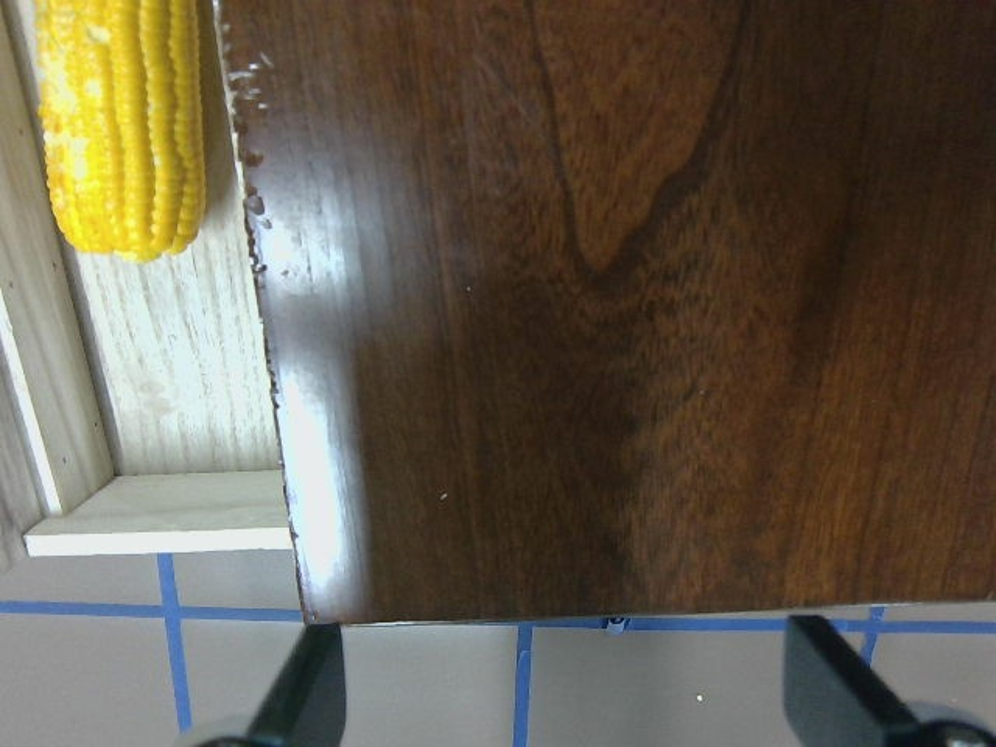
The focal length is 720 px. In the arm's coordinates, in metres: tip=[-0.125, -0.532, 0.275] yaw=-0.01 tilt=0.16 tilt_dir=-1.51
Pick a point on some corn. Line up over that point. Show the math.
Corn: at (119, 66)
Where the gripper would land: (538, 488)
Offset right in the image ≈ -0.132 m
Offset up in the image ≈ 0.136 m
Image right, in the arm's axes = (cos(yaw), sin(yaw)) = (cos(-0.01), sin(-0.01)) = (1.000, -0.010)
Image up, in the arm's axes = (-sin(yaw), cos(yaw)) = (0.010, 1.000)
Move = offset right * image right + offset up * image up = -0.132 * (1.000, -0.010) + 0.136 * (0.010, 1.000) = (-0.131, 0.137) m
Target = tip + move = (-0.125, -0.532) + (-0.131, 0.137) = (-0.256, -0.395) m
Distance to move = sqrt((-0.131)^2 + 0.137^2) = 0.190 m
Lined up before the move (within 0.02 m)? 0.190 >= 0.02, so no
